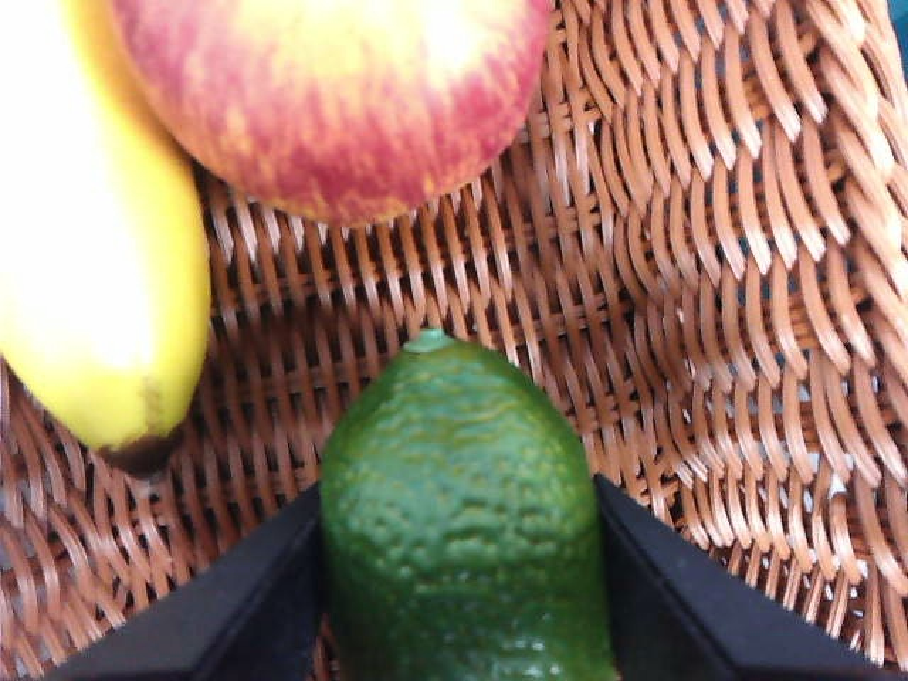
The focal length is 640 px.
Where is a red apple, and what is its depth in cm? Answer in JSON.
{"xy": [334, 100], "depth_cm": 9.0}
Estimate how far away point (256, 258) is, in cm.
15.1
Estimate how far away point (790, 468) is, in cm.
12.7
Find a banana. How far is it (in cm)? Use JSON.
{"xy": [85, 256], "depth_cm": 10.7}
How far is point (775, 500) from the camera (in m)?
0.132
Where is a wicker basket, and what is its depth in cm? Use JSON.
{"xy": [738, 285], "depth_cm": 12.8}
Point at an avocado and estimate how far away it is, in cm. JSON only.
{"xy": [454, 524], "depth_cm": 8.7}
